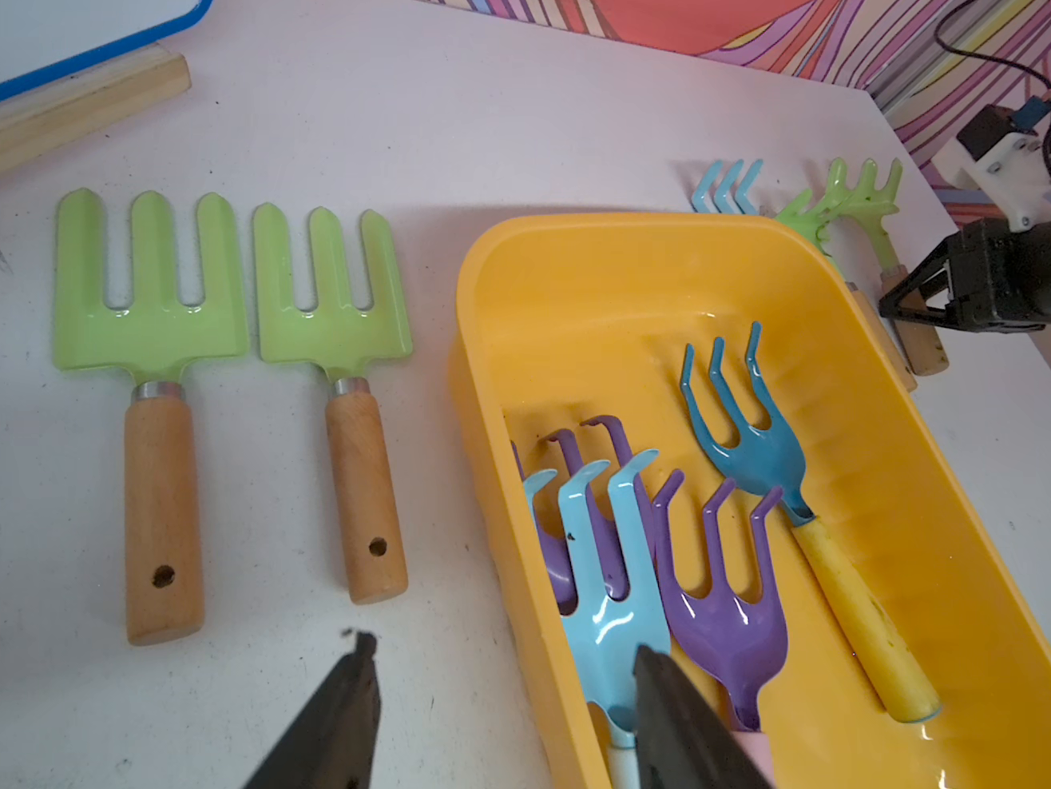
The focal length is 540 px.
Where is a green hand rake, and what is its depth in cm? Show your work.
Position in the image: (156, 336)
Edges: (145, 644), (153, 193)
Size in the image = sqrt((153 - 145)^2 + (644 - 193)^2) = 451 px
True size ≈ 18.4 cm
Distance from the camera = focal length * true size / size in the image = 540 * 18.4 / 451 = 22.0 cm
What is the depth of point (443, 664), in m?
0.22
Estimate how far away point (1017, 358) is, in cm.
50.6
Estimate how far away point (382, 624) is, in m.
0.22
